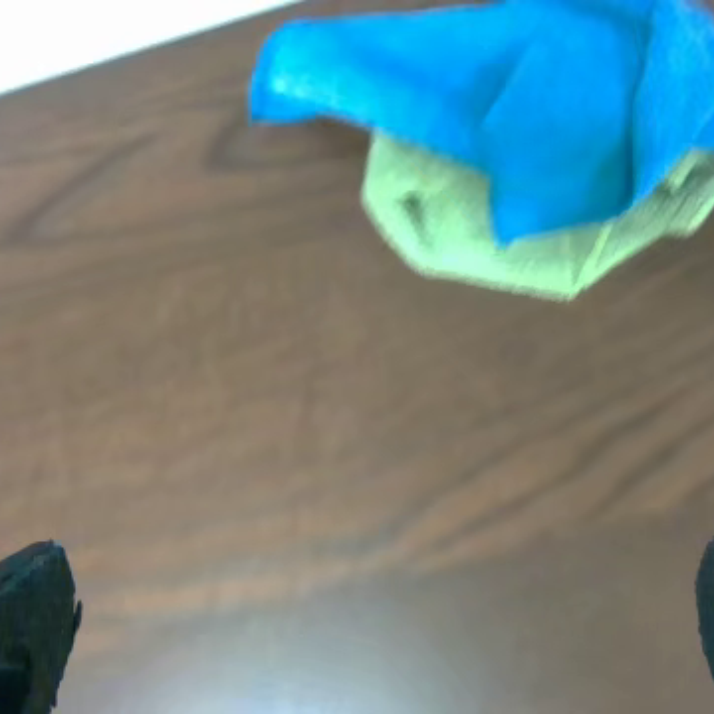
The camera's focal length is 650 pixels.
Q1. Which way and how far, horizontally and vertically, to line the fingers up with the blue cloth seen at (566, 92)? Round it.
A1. Right 9 cm, up 6 cm

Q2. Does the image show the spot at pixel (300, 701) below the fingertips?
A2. Yes

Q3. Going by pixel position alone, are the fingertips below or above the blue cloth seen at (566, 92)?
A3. Below

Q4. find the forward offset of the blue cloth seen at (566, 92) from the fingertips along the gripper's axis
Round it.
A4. Around 26 cm

